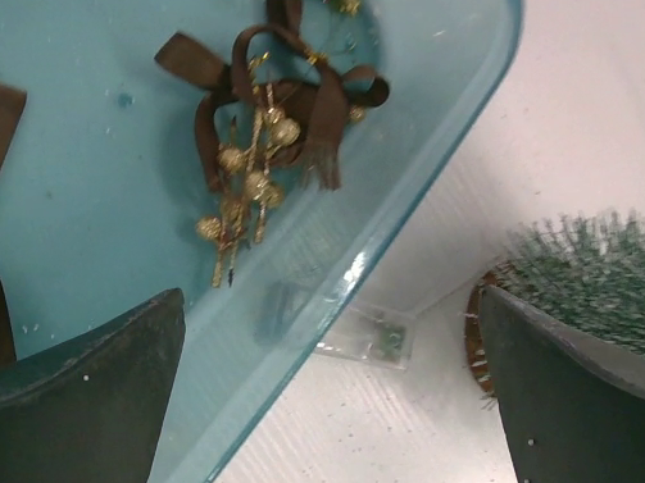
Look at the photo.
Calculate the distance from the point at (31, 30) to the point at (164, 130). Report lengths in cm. 7.4cm.
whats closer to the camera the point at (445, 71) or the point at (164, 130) The point at (164, 130).
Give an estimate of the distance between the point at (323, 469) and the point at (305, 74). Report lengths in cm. 21.6cm.
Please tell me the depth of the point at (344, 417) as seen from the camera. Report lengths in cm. 27.8cm.
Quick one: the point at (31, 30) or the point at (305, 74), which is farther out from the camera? The point at (305, 74).
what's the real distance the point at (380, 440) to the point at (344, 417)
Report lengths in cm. 2.7cm.
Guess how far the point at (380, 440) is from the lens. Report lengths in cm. 28.4cm.
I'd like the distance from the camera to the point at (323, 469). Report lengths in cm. 27.0cm.
